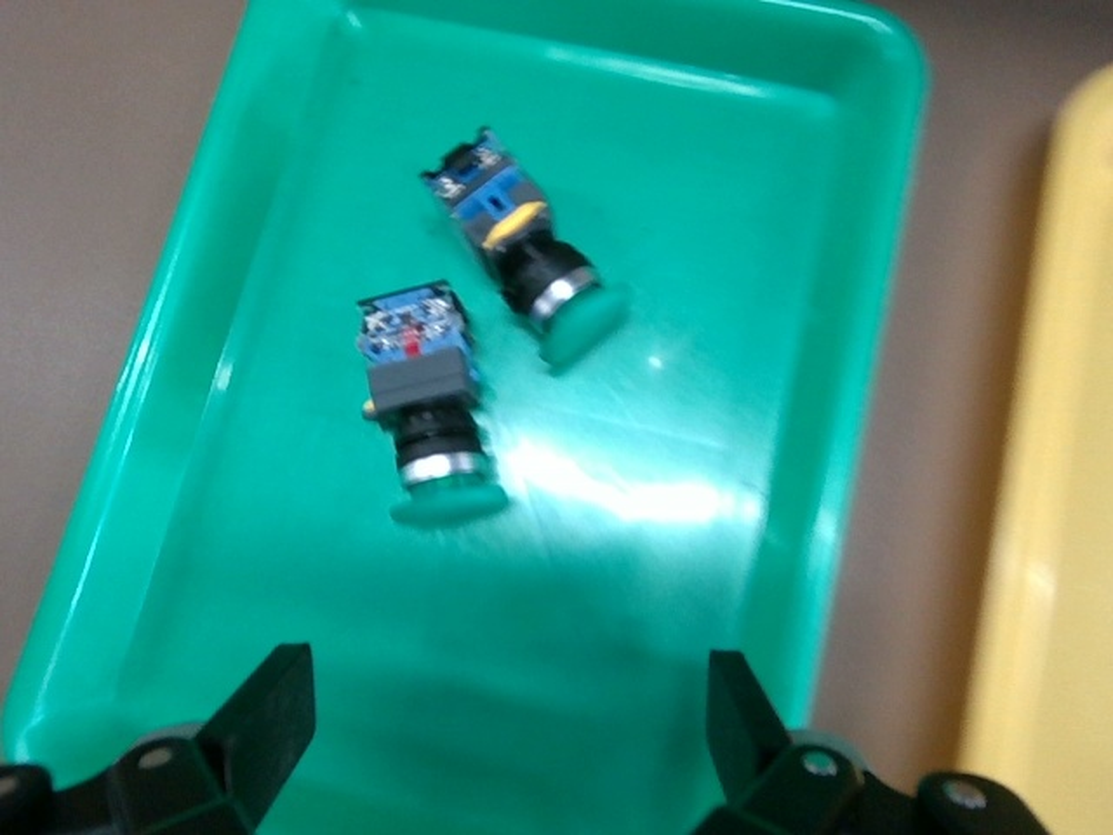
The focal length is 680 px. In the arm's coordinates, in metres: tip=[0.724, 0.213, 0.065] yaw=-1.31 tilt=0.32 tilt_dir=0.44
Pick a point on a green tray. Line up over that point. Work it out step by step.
Green tray: at (512, 660)
Spot straight below the gripper: (541, 632)
Error right in the image ≈ -0.011 m
Error up in the image ≈ -0.010 m
Image right, in the arm's axes = (cos(yaw), sin(yaw)) = (cos(-1.31), sin(-1.31)) = (0.258, -0.966)
Image up, in the arm's axes = (-sin(yaw), cos(yaw)) = (0.966, 0.258)
Move = error right · image right + error up · image up = -0.011 · (0.258, -0.966) + (-0.010) · (0.966, 0.258) = (-0.012, 0.008) m
New position = tip + move = (0.724, 0.213) + (-0.012, 0.008) = (0.712, 0.221) m
Length of the move = √((-0.012)² + 0.008²) = 0.014 m
Already lined up (within 0.02 m)? 0.014 < 0.02, so yes
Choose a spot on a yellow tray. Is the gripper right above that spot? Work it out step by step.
Yellow tray: at (1040, 694)
Spot straight below the gripper: (541, 632)
Error right in the image ≈ 0.166 m
Error up in the image ≈ -0.022 m
Image right, in the arm's axes = (cos(yaw), sin(yaw)) = (cos(-1.31), sin(-1.31)) = (0.258, -0.966)
Image up, in the arm's axes = (-sin(yaw), cos(yaw)) = (0.966, 0.258)
Move = error right · image right + error up · image up = 0.166 · (0.258, -0.966) + (-0.022) · (0.966, 0.258) = (0.022, -0.166) m
New position = tip + move = (0.724, 0.213) + (0.022, -0.166) = (0.746, 0.047) m
Length of the move = √(0.022² + (-0.166)²) = 0.167 m
Lined up (within 0.02 m)? 0.167 ≥ 0.02, so no
